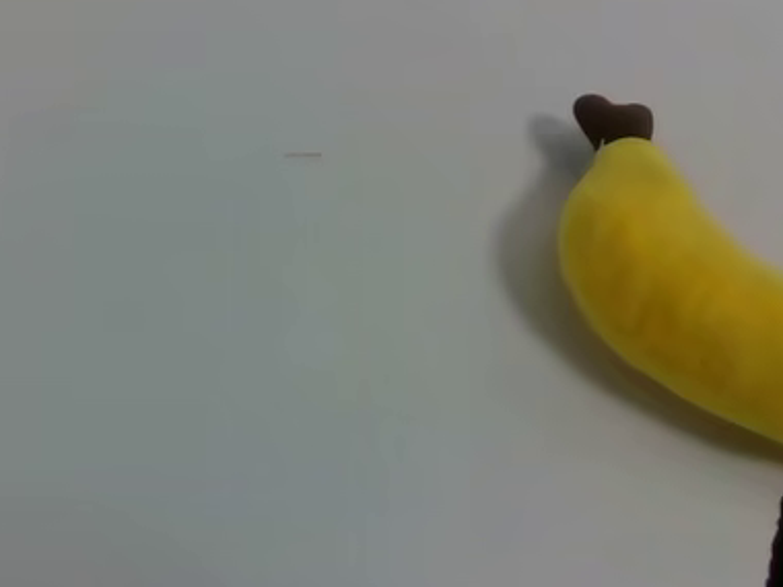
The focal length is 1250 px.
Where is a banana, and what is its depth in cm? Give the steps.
Pixel: (701, 299)
Opposite edges: (641, 371), (749, 252)
Apparent span = √((749 - 641)² + (371 - 252)²) = 161 px
Physical span ≈ 4.8 cm
Depth = focal length × physical span / apparent span = 1250 × 4.8 / 161 = 37.3 cm
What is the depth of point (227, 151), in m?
0.454
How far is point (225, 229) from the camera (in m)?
0.436
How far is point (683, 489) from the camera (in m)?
0.387
